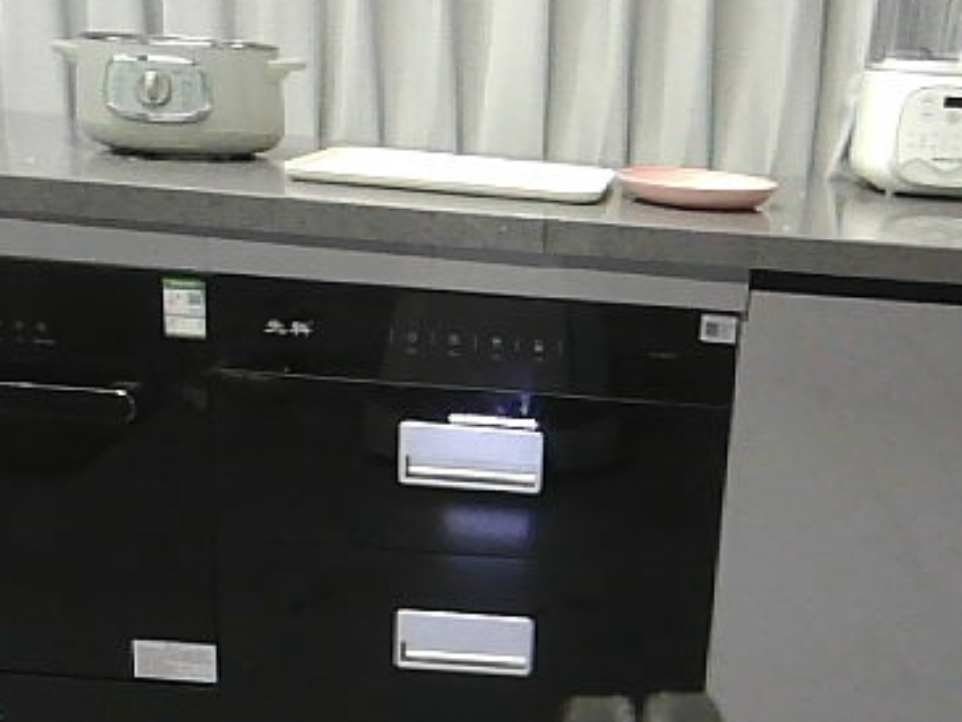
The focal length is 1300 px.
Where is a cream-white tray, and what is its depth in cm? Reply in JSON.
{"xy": [446, 172], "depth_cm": 163.8}
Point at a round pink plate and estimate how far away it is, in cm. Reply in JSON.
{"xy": [697, 191], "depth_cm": 151.8}
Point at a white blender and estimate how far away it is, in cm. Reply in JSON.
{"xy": [939, 56], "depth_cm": 182.7}
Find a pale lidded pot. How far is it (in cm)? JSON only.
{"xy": [177, 93], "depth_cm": 155.2}
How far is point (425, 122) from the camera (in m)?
1.990
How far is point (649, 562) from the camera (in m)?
1.543
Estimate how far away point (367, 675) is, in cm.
159.9
